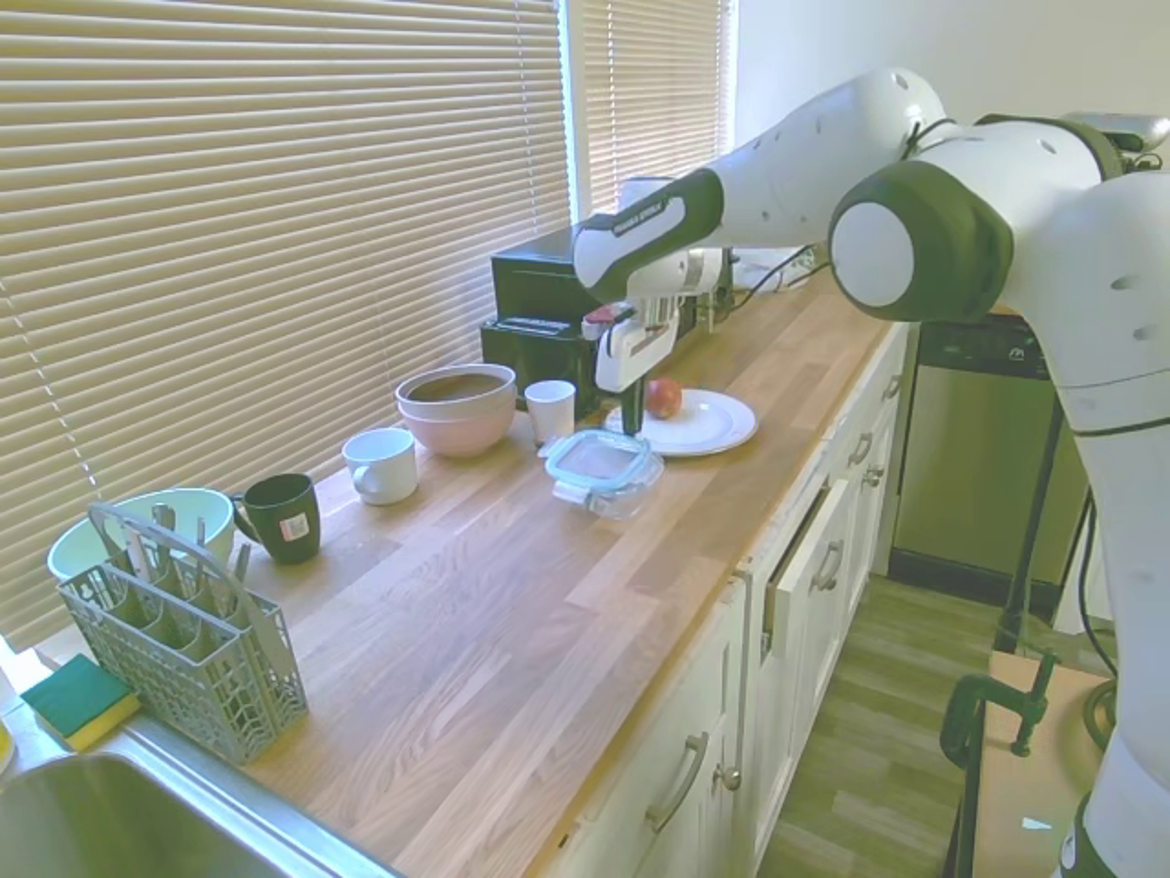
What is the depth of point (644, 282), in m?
0.804
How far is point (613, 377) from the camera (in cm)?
91.5
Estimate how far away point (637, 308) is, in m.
0.927
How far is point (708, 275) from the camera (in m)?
0.832
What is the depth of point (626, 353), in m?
0.913
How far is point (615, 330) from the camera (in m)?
0.902
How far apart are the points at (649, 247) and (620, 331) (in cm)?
20.1
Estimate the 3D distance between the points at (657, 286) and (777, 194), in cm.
22.6
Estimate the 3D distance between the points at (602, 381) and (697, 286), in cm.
17.2
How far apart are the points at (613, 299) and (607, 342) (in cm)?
9.4
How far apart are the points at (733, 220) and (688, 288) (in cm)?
19.5
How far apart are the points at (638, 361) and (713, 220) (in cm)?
32.7
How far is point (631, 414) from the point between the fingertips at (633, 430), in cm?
3.4
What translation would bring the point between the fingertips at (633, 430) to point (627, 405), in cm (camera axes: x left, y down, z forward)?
1.0, -3.6, -3.0
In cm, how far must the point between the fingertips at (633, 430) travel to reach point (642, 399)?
5.2
